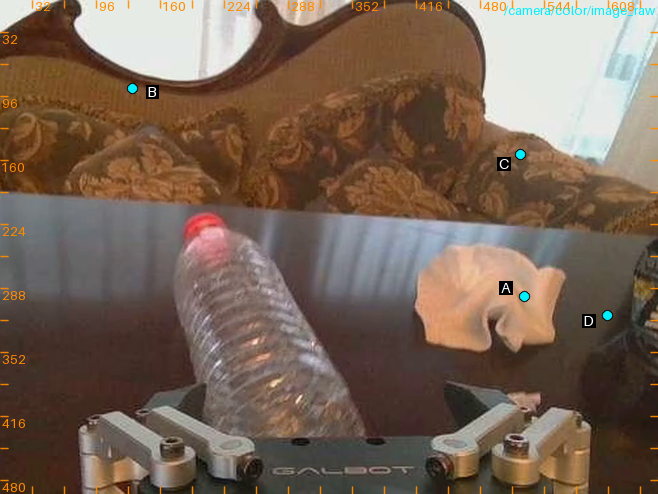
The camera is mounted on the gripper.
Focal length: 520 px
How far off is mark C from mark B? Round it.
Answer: 1.15 m
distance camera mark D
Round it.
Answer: 0.45 m
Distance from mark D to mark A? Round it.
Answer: 0.12 m
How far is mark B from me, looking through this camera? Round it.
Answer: 1.51 m
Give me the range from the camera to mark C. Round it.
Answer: 1.54 m
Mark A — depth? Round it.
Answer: 0.37 m
